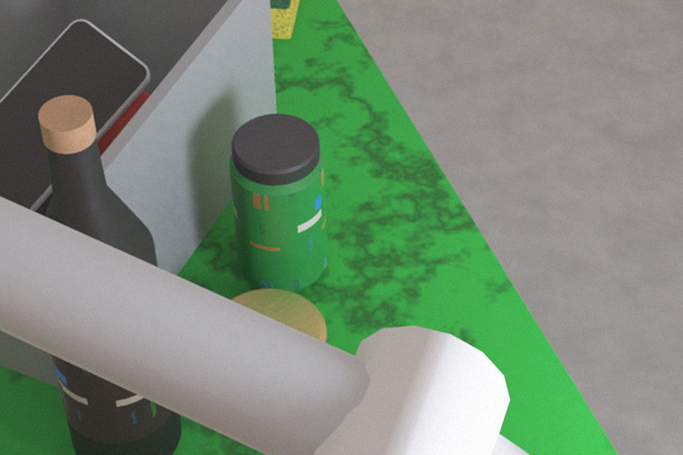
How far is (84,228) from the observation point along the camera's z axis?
3.005ft

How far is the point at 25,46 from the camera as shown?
1263 mm

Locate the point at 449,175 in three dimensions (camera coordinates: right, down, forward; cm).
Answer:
(17.5, -8.3, 254.5)

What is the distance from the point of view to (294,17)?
139.3 centimetres

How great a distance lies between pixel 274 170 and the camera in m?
1.088

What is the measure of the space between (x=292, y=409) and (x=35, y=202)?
1.441ft

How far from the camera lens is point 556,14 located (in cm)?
282.2

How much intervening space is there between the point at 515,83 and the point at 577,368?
0.621 meters

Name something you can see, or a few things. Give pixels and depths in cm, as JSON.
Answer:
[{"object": "phone", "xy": [53, 76], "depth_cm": 111.4}]

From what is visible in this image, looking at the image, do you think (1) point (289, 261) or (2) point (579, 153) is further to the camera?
(2) point (579, 153)

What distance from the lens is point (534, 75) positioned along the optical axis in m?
2.710

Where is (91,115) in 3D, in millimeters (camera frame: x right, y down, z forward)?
(-139, -62, 875)

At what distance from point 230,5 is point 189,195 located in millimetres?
144

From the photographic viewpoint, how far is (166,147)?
1.109 metres

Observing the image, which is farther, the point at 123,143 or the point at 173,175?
the point at 173,175

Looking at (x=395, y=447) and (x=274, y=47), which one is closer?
(x=395, y=447)

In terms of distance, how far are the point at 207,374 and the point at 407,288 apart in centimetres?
48.3

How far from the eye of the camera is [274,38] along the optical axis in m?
1.382
